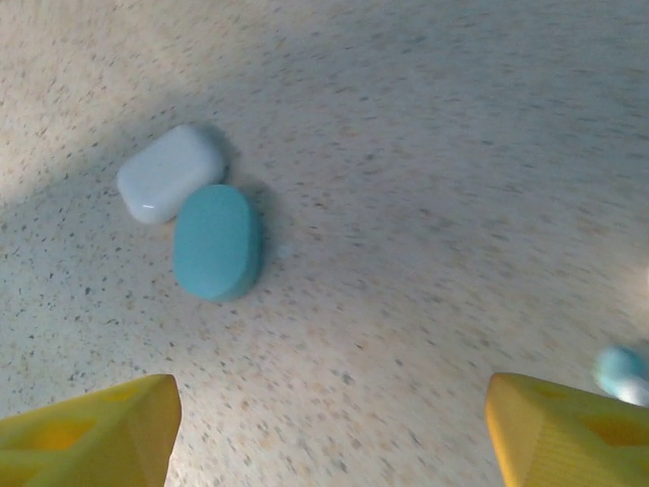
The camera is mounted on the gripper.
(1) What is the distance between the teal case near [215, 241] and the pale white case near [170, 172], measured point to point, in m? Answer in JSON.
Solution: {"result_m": 0.054}
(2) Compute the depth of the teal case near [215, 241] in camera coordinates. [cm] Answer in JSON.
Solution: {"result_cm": 19.4}
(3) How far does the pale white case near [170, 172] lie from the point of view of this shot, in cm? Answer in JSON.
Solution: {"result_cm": 21.6}
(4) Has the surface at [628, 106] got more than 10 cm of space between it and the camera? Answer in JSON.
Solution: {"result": true}
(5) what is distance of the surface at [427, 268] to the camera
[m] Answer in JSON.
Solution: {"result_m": 0.199}
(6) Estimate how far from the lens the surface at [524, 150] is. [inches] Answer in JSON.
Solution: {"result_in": 8.2}
